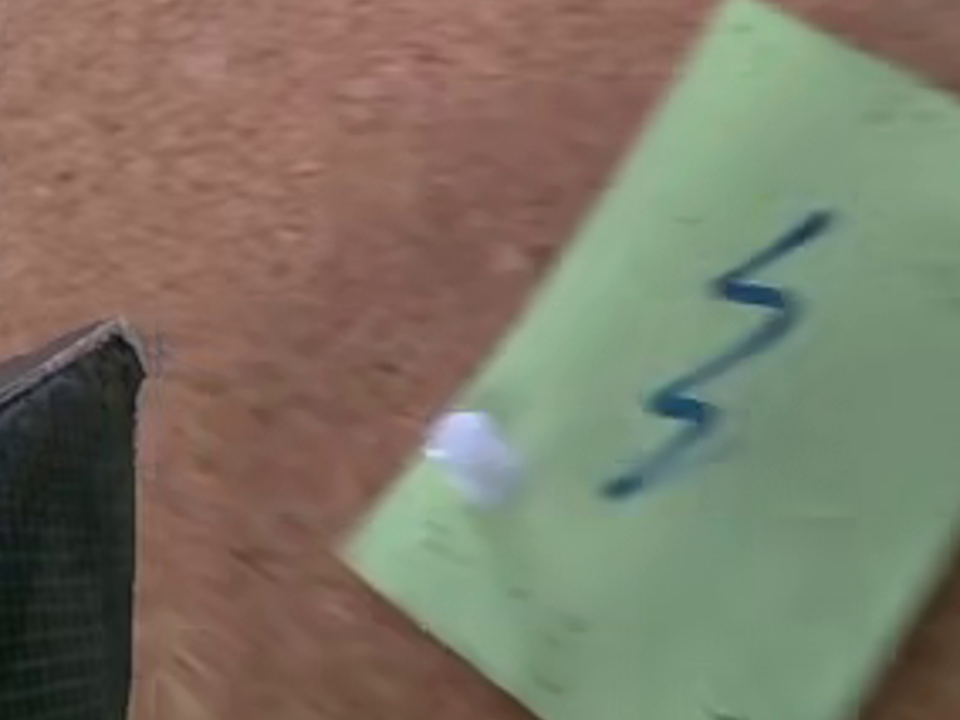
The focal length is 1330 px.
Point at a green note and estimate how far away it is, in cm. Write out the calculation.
Position in the image: (769, 390)
Edge pixels: (557, 268), (957, 545)
Size in pixels = sqrt((957 - 557)^2 + (545 - 268)^2) = 487 px
Actual size ≈ 5.4 cm
Distance from the camera = focal length * actual size / size in pixels = 1330 * 5.4 / 487 = 14.7 cm
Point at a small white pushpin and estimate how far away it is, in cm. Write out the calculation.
Position in the image: (468, 447)
Edge pixels: (440, 418), (513, 498)
Size in pixels = sqrt((513 - 440)^2 + (498 - 418)^2) = 108 px
Actual size ≈ 1.2 cm
Distance from the camera = focal length * actual size / size in pixels = 1330 * 1.2 / 108 = 14.8 cm
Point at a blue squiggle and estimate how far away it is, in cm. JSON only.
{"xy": [677, 400], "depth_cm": 15.1}
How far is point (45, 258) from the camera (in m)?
0.178
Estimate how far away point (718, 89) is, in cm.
17.1
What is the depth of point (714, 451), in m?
0.147
